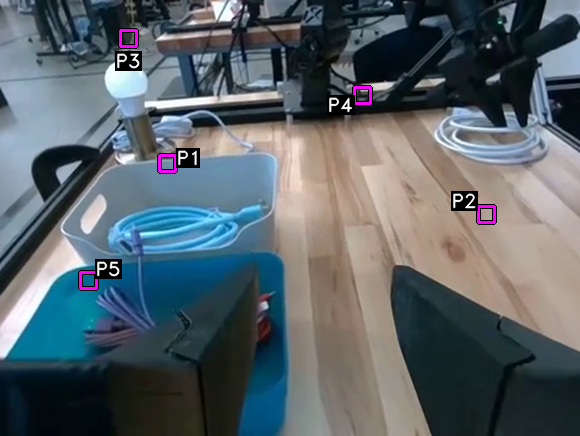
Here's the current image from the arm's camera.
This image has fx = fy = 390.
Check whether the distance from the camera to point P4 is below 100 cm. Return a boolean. true
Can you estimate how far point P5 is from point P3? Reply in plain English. About 629.1 cm apart.
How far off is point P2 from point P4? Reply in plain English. About 42.0 cm apart.
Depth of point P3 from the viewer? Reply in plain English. Somewhere near 563.2 cm.
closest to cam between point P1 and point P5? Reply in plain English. Going with point P5.
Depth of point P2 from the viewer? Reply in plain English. Maybe 47.0 cm.
